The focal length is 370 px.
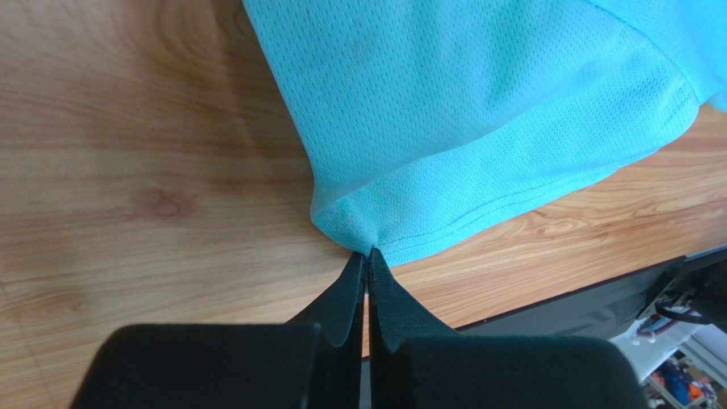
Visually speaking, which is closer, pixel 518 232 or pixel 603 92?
pixel 603 92

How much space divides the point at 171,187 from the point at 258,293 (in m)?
0.056

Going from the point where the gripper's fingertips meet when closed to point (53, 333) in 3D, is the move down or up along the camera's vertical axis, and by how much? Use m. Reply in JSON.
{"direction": "down", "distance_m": 0.020}

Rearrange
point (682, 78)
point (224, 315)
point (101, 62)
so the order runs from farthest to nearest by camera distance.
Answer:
point (682, 78) > point (224, 315) > point (101, 62)

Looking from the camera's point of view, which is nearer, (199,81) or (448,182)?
(199,81)

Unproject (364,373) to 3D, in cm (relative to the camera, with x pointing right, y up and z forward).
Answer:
(-0.1, -2.2, 4.8)

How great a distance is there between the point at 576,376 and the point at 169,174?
0.334ft

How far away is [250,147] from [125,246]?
0.047 metres

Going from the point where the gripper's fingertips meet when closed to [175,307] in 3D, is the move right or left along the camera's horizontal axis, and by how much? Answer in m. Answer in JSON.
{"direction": "left", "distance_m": 0.066}

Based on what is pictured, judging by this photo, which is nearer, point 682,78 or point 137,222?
point 137,222

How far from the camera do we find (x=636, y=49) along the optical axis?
0.474 feet

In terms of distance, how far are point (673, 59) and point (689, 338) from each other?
76.6cm

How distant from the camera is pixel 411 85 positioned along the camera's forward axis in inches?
4.31

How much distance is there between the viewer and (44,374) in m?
0.121

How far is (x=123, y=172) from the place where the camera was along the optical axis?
0.308ft

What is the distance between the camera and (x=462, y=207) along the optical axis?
0.158 metres

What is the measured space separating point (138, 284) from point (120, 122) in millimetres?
55

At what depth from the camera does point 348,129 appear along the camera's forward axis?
0.110 meters

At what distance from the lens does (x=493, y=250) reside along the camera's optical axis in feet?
0.643

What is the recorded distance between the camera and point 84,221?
97mm

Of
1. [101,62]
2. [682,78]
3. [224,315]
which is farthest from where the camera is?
[682,78]

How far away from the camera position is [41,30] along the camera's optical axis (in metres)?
0.072

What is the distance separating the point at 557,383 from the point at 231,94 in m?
0.092

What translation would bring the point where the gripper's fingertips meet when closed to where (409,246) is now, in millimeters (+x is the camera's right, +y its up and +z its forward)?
(18, 2, 9)

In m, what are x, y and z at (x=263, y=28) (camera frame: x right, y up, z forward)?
(-0.025, 0.042, 0.086)

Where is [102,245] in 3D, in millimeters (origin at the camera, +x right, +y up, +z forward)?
(-75, -11, 103)

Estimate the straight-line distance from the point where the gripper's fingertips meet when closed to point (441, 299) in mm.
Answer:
75
